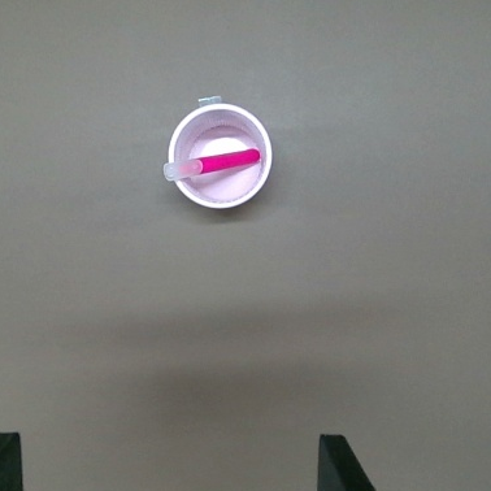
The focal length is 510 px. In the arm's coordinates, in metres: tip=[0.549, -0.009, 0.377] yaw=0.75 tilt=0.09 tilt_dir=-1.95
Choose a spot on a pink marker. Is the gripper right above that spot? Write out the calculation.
Pink marker: at (187, 168)
Going straight down, the gripper lands at: (222, 269)
Error right in the picture ≈ -0.025 m
Error up in the picture ≈ 0.102 m
Picture right, in the arm's axes = (cos(yaw), sin(yaw)) = (cos(0.75), sin(0.75)) = (0.732, 0.682)
Picture up, in the arm's axes = (-sin(yaw), cos(yaw)) = (-0.682, 0.732)
Move = error right × picture right + error up × picture up = -0.025 × (0.732, 0.682) + 0.102 × (-0.682, 0.732) = (-0.088, 0.058) m
Target = tip + move = (0.549, -0.009) + (-0.088, 0.058) = (0.461, 0.049) m
Length of the move = √((-0.088)² + 0.058²) = 0.105 m
Lined up (within 0.02 m)? 0.105 ≥ 0.02, so no
